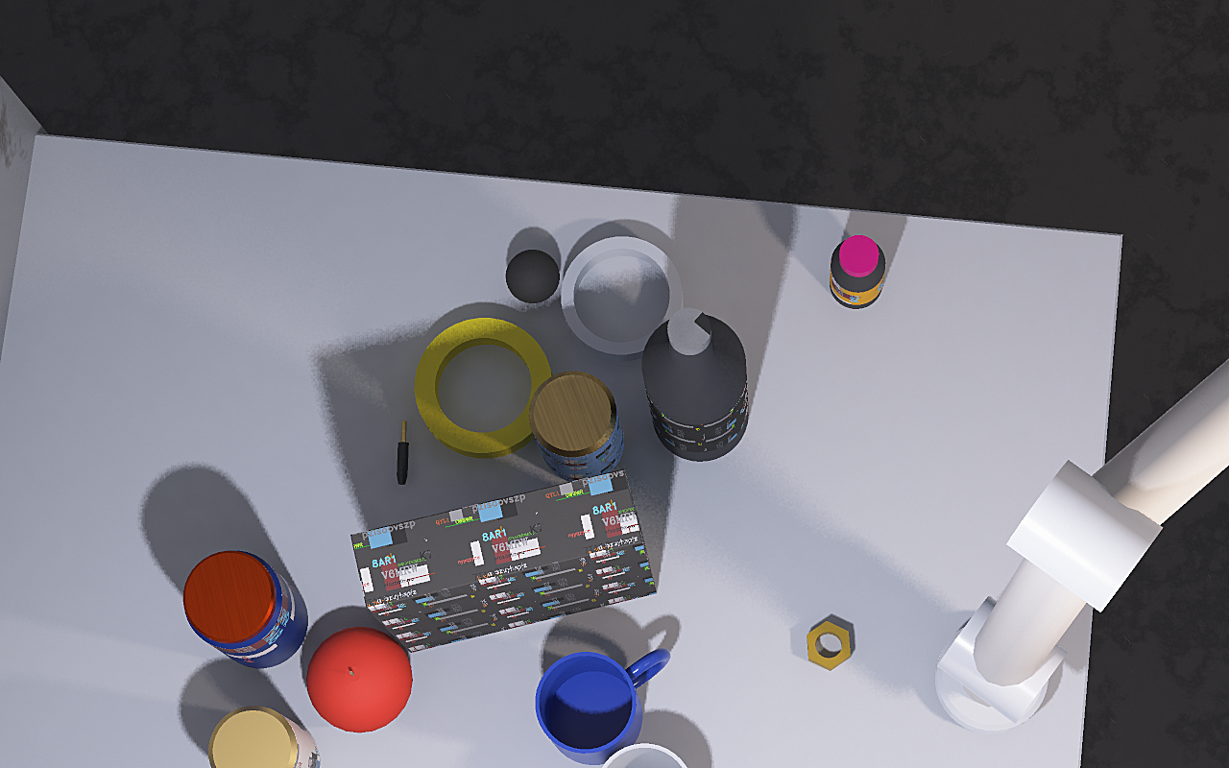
What's the additional depth of the surface at (1204, 621) compared with the box located at (505, 563) (m)?
0.91
At what distance from the camera does the jar located at (245, 609) appear (m)?
2.21
Estimate the distance between the camera and the ball located at (532, 276). (Unit: m)
2.37
Quick one: depth of the surface at (1023, 495) (m)?
2.35
How far off is the surface at (298, 709) from whoever took this picture (m)?
2.35
Which is nearer in depth, the surface at (497, 11) or the surface at (606, 247)?
surface at (606, 247)
What's the straight distance from the jar located at (245, 609) over to the box located at (505, 563) (m)?
0.23
